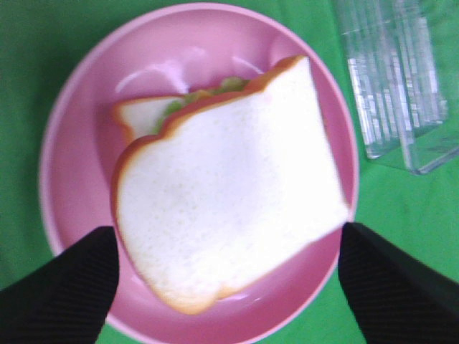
Is the bread at (222,195) more than 27 centimeters in width? Return JSON.

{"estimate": false}

How much is the distance from the bread at (222,195) to the plate at (179,48)? Answer in centimetres. Return JSON.

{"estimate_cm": 9.3}

